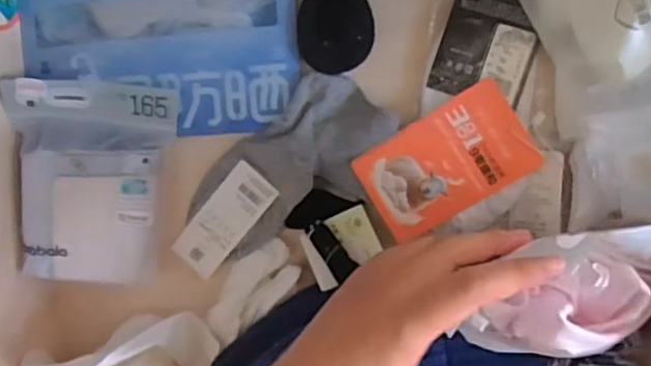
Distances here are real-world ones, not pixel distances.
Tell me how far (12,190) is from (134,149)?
0.104m

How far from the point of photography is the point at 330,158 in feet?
1.613

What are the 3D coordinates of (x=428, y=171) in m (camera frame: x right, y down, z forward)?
(0.081, -0.009, 0.479)

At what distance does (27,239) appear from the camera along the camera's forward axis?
0.502 m

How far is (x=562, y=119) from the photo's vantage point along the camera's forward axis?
44.8 cm

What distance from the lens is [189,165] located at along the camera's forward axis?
1.698 ft

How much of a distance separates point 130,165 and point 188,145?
0.165 ft

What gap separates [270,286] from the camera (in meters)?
0.499

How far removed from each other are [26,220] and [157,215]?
0.105 m

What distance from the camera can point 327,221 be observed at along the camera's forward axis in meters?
0.493

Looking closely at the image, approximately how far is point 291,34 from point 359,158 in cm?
11.6

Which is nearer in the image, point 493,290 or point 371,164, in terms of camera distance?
point 493,290

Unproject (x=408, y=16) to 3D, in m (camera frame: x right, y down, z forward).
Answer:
(0.067, -0.134, 0.488)

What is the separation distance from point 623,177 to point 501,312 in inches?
6.59

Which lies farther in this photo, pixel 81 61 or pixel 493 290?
pixel 81 61

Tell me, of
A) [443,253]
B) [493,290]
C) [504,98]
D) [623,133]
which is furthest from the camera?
[504,98]

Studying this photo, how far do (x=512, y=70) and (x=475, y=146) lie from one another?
0.064 m

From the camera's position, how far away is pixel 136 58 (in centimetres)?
50.0

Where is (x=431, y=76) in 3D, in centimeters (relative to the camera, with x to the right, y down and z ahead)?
(8.3, -8.4, 48.0)

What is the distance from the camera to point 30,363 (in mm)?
499

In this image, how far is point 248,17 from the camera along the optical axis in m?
0.499

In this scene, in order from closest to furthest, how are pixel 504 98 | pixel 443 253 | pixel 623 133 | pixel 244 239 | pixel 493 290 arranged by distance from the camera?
pixel 493 290
pixel 443 253
pixel 623 133
pixel 504 98
pixel 244 239
